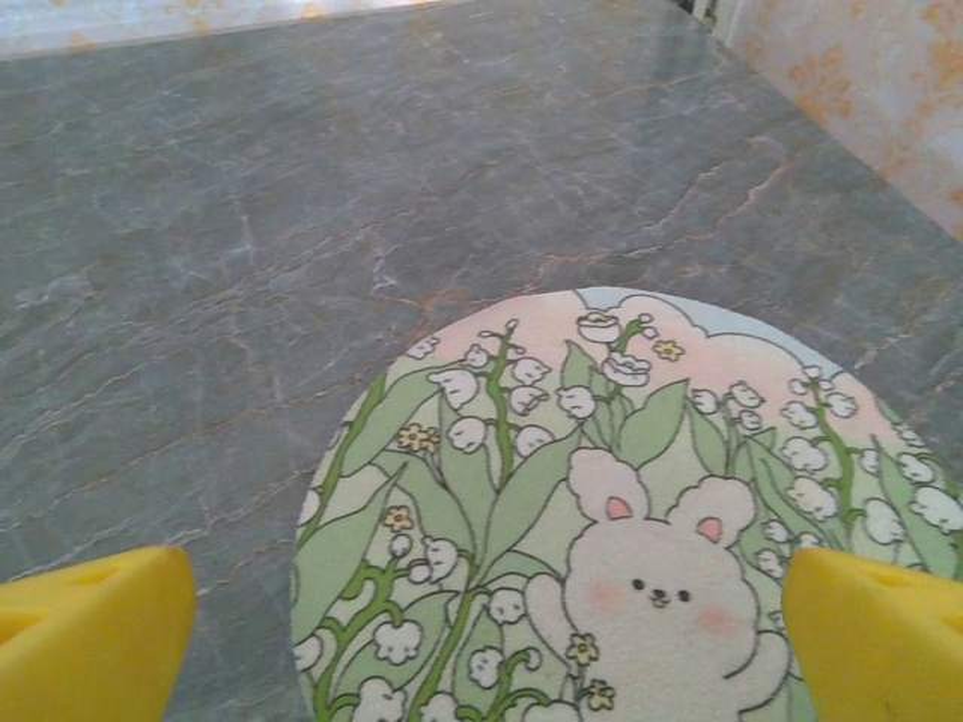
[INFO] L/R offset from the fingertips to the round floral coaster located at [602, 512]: Right 3 cm.
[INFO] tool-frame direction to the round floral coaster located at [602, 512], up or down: Down.
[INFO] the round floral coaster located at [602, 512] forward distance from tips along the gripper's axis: 6 cm.
